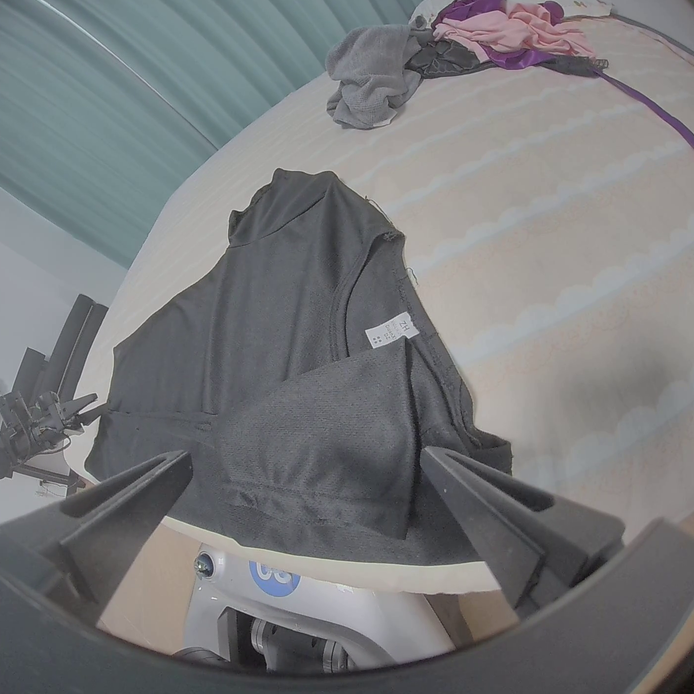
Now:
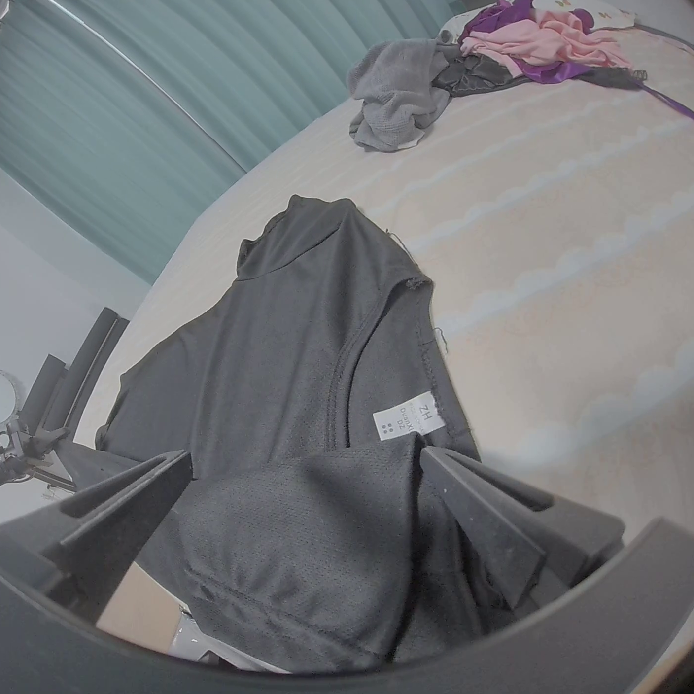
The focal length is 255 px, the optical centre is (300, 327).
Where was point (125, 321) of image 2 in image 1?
[102, 305]
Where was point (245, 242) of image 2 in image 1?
[234, 213]
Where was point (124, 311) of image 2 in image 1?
[99, 297]
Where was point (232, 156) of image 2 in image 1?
[204, 133]
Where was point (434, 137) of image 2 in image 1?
[406, 116]
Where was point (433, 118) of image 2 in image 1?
[405, 98]
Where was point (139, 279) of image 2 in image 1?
[112, 262]
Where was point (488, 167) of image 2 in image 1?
[450, 145]
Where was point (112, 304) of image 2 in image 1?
[87, 290]
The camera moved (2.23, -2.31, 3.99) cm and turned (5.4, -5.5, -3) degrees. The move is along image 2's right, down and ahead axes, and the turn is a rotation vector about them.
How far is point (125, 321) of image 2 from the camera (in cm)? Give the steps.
Match in image 1: (102, 305)
Lens distortion: too large to triangulate
Depth by eye ≈ 210.5 cm
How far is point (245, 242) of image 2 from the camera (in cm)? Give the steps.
Match in image 1: (234, 213)
Lens distortion: too large to triangulate
Depth by eye ≈ 36.2 cm
